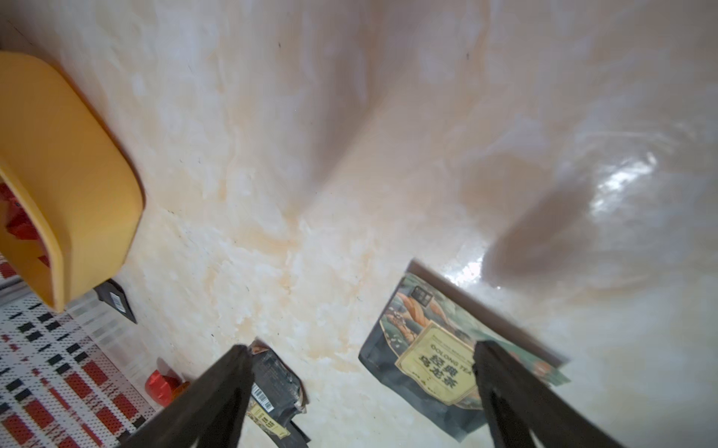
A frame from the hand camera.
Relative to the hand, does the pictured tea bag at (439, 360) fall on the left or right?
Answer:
Confirmed: right.
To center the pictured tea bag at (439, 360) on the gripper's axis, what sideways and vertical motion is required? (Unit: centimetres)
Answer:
Move 4.5 centimetres right and 4.3 centimetres down.
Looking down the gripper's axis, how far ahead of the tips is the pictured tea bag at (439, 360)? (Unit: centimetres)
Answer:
Approximately 3.3 centimetres.
